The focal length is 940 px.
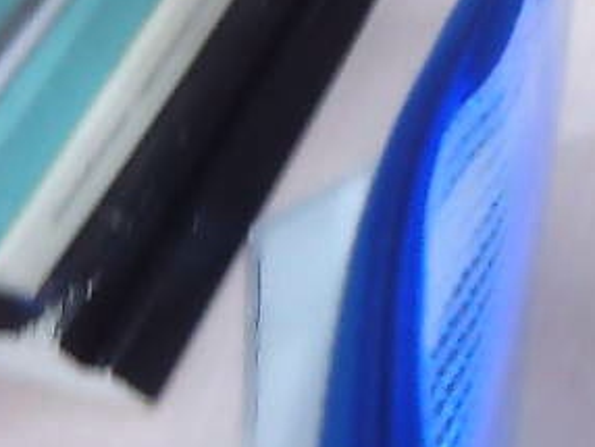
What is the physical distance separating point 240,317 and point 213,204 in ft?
0.163

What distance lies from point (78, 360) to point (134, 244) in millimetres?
49

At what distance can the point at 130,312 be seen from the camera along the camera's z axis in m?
0.381

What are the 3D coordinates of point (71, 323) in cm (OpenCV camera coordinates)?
(-8.2, 3.7, 37.0)

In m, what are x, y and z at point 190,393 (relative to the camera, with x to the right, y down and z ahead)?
(-0.041, 0.066, 0.379)

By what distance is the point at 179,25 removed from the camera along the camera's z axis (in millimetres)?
427

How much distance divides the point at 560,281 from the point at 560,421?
2.16 inches

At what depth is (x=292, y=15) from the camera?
1.483 feet

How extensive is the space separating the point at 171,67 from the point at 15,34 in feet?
0.203

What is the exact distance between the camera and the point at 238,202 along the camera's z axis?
41.5cm

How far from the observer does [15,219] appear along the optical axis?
0.375 metres

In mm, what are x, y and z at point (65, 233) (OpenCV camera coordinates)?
(-88, 4, 387)

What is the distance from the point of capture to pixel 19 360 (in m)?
0.398

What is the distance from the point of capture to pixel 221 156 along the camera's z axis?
414 mm

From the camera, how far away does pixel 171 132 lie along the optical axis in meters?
0.410

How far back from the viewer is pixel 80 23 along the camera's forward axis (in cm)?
40.0
